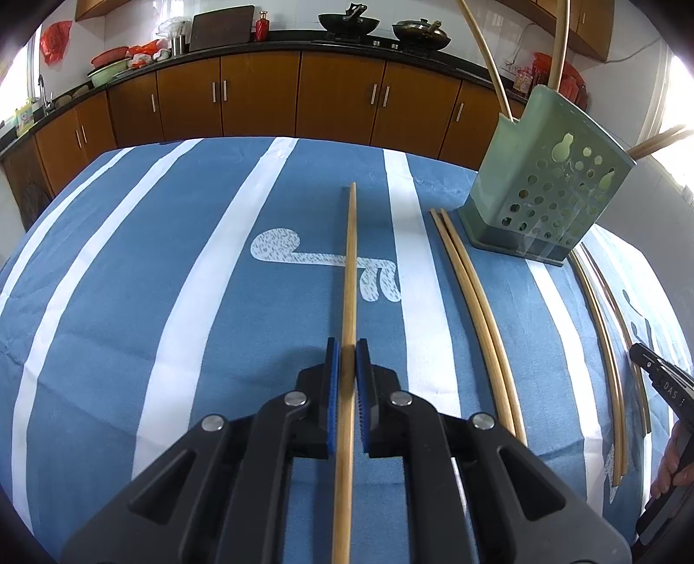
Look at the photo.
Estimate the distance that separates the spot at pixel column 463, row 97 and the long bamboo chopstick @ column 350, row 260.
1.294 m
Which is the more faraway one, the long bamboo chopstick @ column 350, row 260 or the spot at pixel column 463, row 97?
the spot at pixel column 463, row 97
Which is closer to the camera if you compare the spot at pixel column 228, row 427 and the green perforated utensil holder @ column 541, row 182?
the spot at pixel column 228, row 427
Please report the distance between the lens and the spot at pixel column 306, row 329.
0.132 m
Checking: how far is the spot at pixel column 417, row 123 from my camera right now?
1.080 m
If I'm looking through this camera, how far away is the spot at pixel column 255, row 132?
1.084 m
